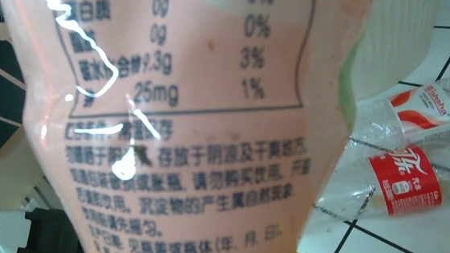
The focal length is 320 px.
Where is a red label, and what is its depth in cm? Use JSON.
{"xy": [404, 172], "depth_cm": 29.3}
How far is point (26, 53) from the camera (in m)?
0.054
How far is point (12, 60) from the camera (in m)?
0.590
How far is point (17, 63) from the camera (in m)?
0.597
